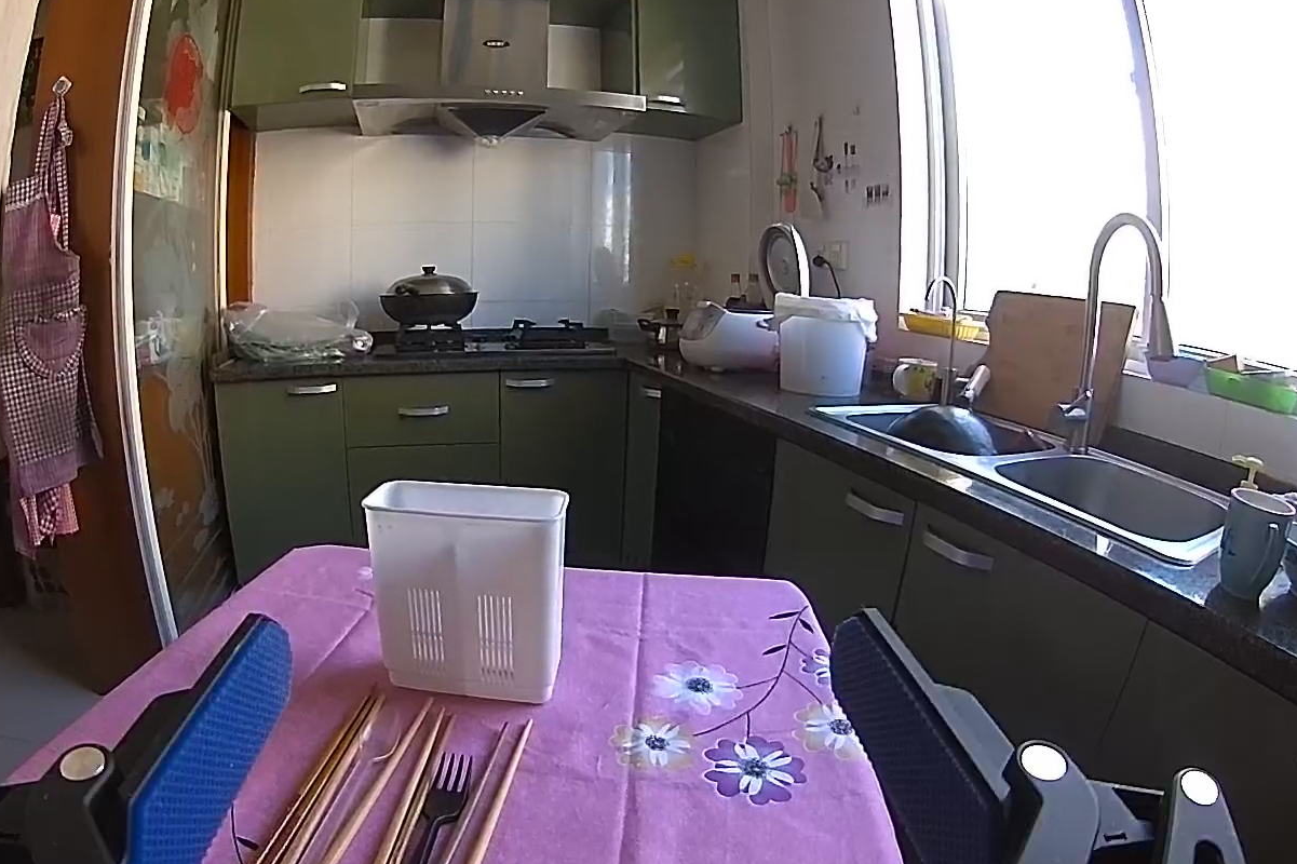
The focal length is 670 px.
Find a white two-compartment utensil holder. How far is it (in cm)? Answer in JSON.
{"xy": [464, 557], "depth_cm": 45.5}
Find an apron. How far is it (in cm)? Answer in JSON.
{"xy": [39, 343], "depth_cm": 110.2}
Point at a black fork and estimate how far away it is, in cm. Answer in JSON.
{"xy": [447, 796], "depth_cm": 37.6}
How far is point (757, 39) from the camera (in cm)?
198.8
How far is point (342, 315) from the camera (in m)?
2.14
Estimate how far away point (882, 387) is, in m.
1.46
